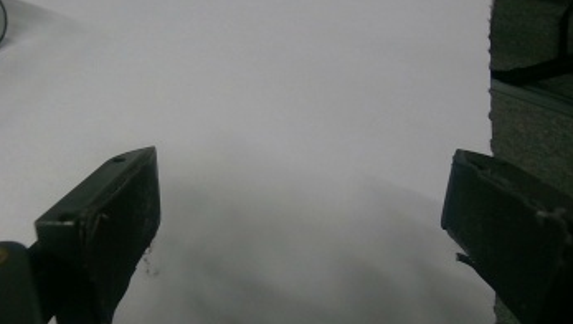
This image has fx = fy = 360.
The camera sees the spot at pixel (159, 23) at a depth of 0.184 m.
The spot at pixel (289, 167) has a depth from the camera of 0.142 m.
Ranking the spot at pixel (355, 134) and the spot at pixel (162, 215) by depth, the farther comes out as the spot at pixel (355, 134).
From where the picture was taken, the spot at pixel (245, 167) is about 0.139 m away.
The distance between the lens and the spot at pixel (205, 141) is 0.144 m.
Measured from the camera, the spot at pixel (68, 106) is 0.145 m away.
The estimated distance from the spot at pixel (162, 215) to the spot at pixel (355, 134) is 0.086 m.
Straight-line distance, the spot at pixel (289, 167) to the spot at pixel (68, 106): 0.096 m.
